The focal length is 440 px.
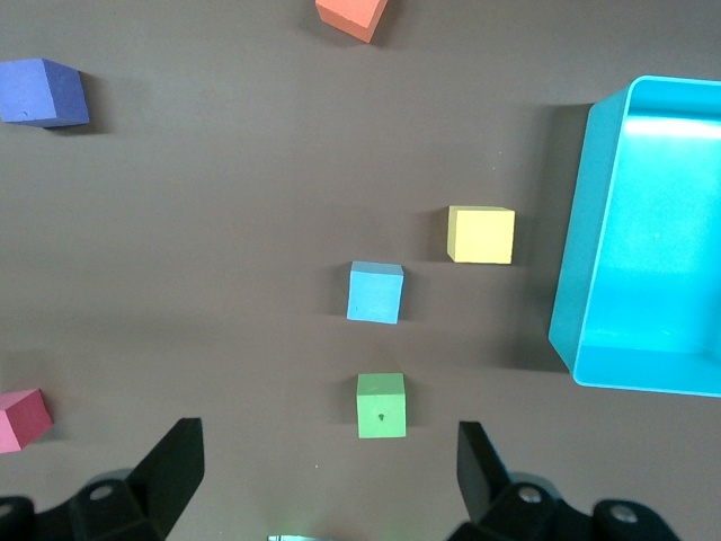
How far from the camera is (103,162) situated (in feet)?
1.768

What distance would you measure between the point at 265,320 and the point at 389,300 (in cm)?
17.7

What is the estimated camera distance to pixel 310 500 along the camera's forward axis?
2.120ft

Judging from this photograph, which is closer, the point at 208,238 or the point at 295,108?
the point at 295,108

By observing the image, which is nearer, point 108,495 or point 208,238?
point 108,495

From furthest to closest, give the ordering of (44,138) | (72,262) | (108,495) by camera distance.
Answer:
(72,262) > (44,138) > (108,495)

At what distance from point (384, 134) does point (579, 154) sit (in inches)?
9.20

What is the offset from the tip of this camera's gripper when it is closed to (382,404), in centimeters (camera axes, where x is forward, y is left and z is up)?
(37.6, -3.4, -10.4)

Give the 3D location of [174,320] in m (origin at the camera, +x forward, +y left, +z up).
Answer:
(0.585, 0.255, -0.065)

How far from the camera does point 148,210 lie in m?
0.551

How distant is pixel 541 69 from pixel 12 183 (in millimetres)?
667

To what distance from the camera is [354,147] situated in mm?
524

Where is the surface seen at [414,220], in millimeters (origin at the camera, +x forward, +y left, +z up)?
(543, -63, 64)

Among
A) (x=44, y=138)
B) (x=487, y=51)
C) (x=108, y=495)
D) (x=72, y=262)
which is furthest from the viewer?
(x=72, y=262)

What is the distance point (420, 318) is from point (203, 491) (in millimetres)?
422

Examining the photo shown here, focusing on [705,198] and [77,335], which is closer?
[705,198]

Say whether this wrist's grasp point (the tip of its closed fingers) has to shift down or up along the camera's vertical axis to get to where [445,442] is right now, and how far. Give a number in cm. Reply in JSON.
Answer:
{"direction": "down", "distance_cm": 18.1}

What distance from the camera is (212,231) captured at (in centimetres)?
55.4

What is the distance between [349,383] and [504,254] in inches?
10.65

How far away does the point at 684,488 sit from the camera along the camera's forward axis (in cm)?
61.9

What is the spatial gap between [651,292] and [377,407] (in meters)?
0.374

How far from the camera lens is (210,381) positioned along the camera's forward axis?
0.605 metres

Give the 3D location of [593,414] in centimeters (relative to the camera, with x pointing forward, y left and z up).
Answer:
(59.7, -31.7, -19.6)

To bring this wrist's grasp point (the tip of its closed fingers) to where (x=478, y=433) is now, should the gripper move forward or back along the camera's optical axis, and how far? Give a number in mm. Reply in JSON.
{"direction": "back", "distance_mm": 27}

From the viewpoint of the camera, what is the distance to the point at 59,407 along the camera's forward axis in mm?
624

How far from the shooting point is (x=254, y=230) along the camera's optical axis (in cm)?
55.2

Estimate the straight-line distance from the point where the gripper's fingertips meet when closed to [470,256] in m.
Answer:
0.363
